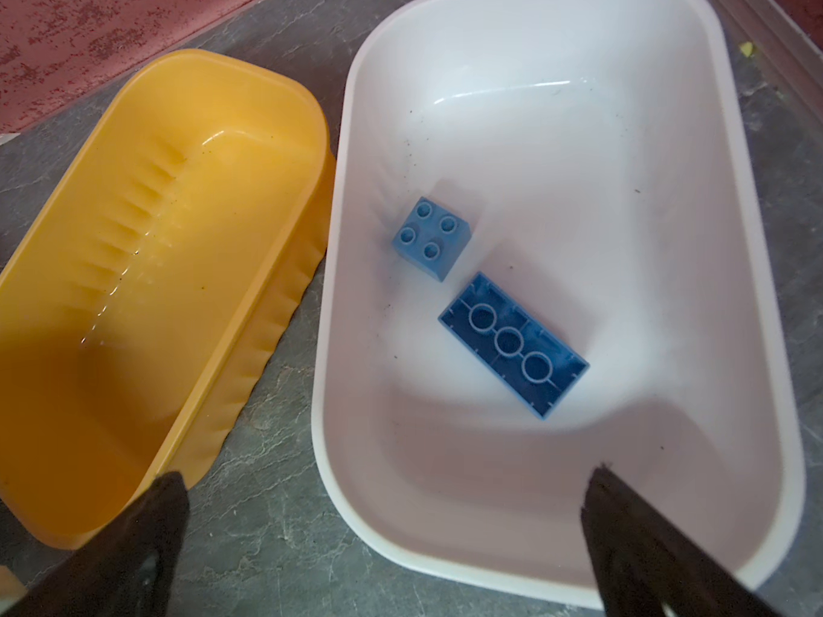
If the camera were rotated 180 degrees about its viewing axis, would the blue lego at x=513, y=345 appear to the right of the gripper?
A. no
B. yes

A.

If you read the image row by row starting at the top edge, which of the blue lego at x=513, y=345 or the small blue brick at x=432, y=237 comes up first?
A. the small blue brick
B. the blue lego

A.

